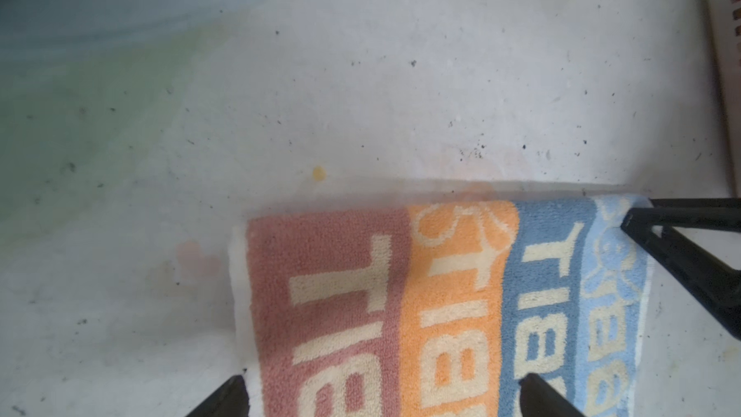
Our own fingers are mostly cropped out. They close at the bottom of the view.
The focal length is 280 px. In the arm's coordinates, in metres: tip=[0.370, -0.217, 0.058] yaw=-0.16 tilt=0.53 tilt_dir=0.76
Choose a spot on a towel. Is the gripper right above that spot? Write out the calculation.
Towel: at (402, 311)
Where the gripper would land: (355, 345)
Error right in the image: about 0.024 m
Error up in the image: about 0.013 m
Image right, in the arm's axes = (cos(yaw), sin(yaw)) = (cos(-0.16), sin(-0.16)) = (0.987, -0.159)
Image up, in the arm's axes = (-sin(yaw), cos(yaw)) = (0.159, 0.987)
Move = error right * image right + error up * image up = 0.024 * (0.987, -0.159) + 0.013 * (0.159, 0.987) = (0.026, 0.009) m
New position = tip + move = (0.370, -0.217) + (0.026, 0.009) = (0.396, -0.208) m
Length of the move = sqrt(0.026^2 + 0.009^2) = 0.028 m
Lined up (within 0.02 m)? 0.028 >= 0.02, so no
